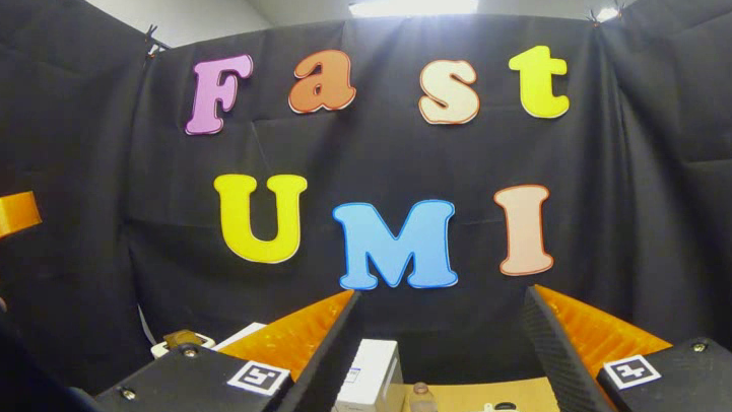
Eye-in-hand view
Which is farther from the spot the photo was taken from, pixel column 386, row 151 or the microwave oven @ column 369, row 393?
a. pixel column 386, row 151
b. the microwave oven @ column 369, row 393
a
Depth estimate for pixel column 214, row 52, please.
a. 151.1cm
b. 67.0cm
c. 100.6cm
c
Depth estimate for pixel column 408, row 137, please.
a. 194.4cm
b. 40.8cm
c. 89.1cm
c
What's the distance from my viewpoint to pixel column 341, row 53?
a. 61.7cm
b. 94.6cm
b
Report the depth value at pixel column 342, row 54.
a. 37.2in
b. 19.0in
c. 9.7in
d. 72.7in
a
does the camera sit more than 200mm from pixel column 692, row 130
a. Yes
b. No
a
